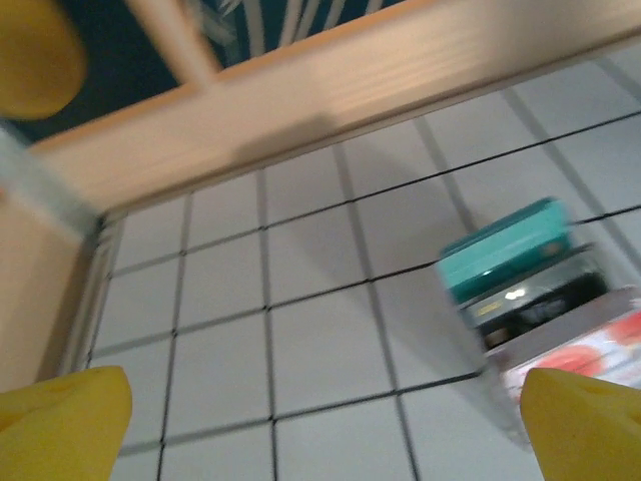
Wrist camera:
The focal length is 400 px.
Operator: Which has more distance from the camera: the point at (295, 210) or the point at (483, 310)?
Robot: The point at (295, 210).
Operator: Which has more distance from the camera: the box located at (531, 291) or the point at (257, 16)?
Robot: The point at (257, 16).
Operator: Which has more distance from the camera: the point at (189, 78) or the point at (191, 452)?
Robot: The point at (189, 78).
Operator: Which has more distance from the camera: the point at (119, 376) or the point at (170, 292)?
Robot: The point at (170, 292).
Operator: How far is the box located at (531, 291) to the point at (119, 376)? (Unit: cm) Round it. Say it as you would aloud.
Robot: Twenty-four centimetres.
